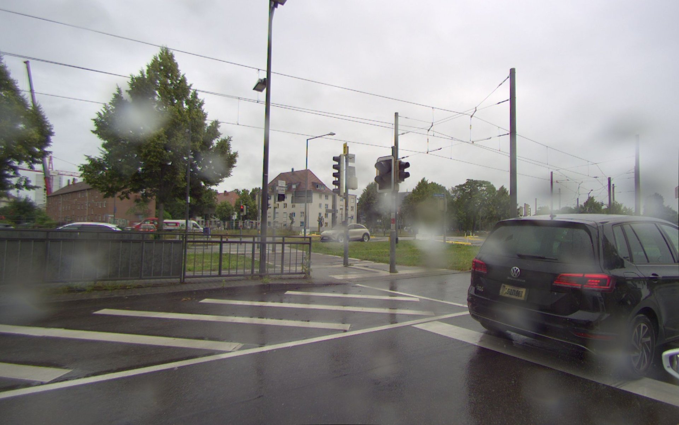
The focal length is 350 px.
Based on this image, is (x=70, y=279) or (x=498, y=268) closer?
(x=498, y=268)

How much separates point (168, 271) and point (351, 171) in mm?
7386

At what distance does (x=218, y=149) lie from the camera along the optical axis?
2960 centimetres

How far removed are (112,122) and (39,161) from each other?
19.3ft

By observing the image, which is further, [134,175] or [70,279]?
[134,175]

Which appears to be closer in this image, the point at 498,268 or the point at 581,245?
the point at 581,245

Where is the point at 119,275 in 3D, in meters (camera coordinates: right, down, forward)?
(-4.07, 1.05, 6.37)

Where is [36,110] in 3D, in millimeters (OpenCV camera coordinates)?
(-20812, -6837, 23754)

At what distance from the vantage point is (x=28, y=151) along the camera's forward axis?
77.1 ft

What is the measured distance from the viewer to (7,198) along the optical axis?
6776 centimetres

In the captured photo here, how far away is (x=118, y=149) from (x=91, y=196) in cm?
6721

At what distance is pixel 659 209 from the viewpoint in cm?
7078

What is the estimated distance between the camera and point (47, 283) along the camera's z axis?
6.00 m

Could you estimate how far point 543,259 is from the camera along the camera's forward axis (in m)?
3.37

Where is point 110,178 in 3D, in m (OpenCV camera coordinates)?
(-17.50, -2.64, 26.33)

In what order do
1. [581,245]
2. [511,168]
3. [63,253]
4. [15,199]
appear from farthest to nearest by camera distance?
[15,199] → [511,168] → [63,253] → [581,245]

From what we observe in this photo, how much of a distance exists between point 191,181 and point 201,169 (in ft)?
5.74

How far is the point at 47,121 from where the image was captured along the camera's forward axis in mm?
25072

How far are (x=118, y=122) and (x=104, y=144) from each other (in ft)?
9.46

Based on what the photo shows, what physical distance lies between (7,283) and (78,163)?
2407cm

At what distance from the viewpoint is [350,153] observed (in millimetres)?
12551

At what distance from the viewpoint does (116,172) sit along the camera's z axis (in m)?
26.6

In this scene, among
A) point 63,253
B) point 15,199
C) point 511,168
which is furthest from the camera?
point 15,199
